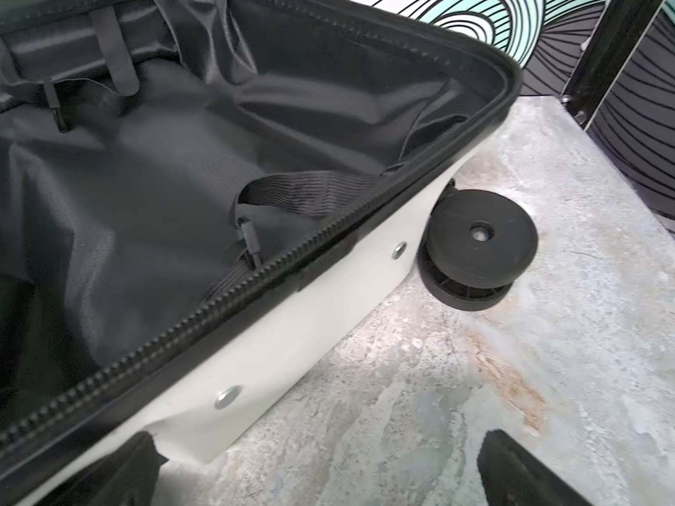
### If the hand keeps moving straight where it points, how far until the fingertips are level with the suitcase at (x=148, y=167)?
20cm.

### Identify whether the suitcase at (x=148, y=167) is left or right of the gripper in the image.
Left.

